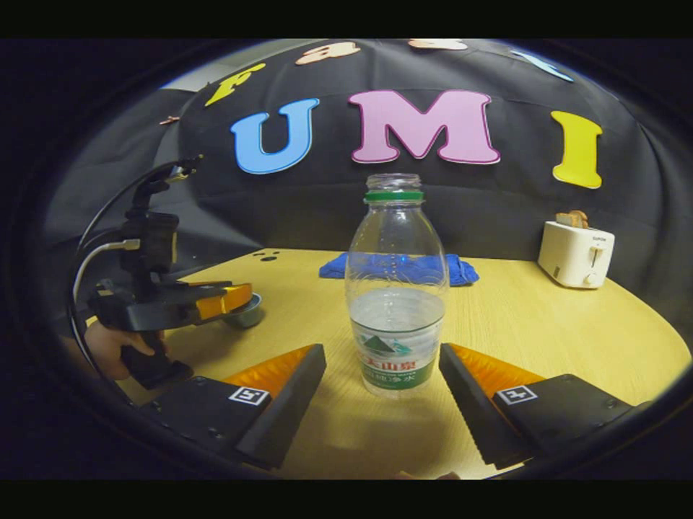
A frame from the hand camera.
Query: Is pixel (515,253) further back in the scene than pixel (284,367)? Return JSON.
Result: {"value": true}
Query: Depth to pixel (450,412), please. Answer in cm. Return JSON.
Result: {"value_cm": 14.5}
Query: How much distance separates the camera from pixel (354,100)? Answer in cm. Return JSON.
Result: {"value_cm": 47.3}
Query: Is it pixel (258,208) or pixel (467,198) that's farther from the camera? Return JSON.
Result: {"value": "pixel (258,208)"}
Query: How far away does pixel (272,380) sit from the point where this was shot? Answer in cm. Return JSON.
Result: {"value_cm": 10.2}
